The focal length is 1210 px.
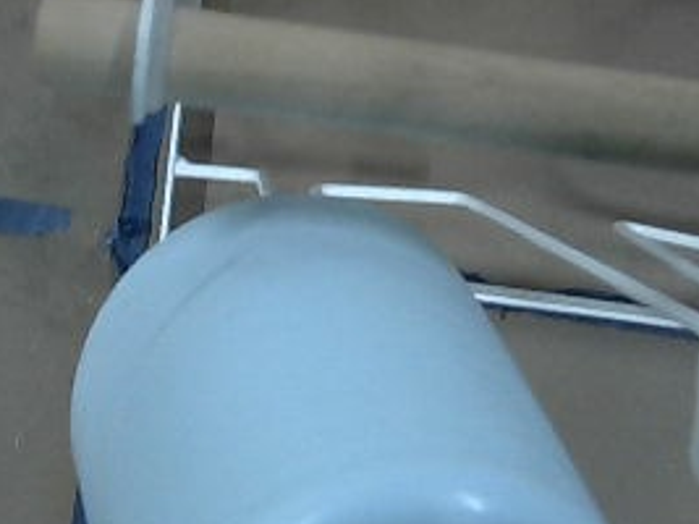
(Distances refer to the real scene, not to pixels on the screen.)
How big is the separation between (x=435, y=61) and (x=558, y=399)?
0.213 meters

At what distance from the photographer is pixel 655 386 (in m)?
0.361

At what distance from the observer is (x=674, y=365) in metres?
0.359

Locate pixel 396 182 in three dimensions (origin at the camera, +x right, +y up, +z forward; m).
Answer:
(0.013, 0.023, 0.342)

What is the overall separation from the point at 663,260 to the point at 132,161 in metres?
0.154

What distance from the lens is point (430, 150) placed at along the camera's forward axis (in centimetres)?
34.0

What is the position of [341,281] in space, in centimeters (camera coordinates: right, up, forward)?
(-0.1, -0.3, 15.8)

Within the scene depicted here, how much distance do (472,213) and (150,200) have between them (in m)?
0.091

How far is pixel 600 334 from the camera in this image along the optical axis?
1.168 ft

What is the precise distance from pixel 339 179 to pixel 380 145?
1.5 cm

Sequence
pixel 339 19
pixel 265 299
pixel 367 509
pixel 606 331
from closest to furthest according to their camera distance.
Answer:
pixel 367 509 → pixel 265 299 → pixel 339 19 → pixel 606 331

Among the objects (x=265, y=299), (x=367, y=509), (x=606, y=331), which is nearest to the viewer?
(x=367, y=509)

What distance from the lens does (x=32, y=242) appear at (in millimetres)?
341

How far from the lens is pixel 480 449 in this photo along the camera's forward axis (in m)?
0.135

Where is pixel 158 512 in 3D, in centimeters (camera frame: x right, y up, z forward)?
(-2.3, -3.0, 14.4)

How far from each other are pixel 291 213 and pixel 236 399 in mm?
36

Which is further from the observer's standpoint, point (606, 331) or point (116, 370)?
point (606, 331)

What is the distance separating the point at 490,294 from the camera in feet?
1.144

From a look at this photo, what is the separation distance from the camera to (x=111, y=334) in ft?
0.562

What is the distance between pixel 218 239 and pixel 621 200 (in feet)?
0.664

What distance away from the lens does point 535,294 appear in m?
0.350

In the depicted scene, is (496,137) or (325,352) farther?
(496,137)

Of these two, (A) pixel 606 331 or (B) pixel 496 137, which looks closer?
(B) pixel 496 137
